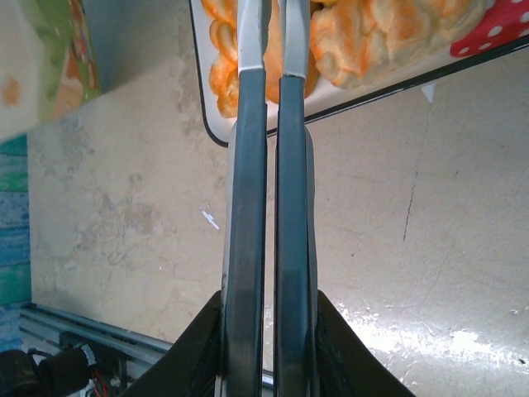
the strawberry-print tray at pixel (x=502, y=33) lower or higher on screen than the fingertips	higher
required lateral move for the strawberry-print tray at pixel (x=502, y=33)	right
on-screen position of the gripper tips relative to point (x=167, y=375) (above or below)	above
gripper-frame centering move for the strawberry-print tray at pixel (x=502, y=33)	14.5cm to the right / 7.0cm up
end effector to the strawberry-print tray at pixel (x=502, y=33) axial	15.8cm
